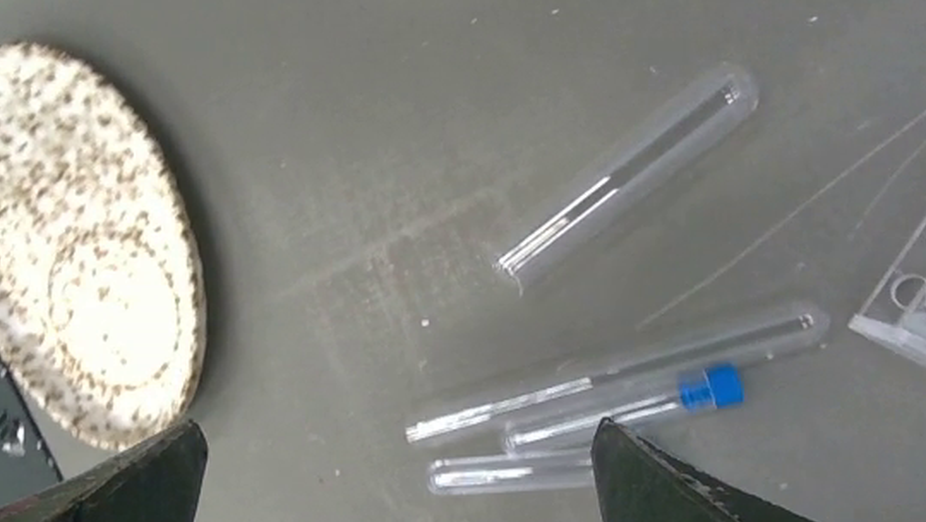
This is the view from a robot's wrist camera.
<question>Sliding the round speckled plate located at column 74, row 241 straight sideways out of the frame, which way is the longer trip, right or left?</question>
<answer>Right</answer>
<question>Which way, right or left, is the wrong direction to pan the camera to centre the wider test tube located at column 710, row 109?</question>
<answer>Left</answer>
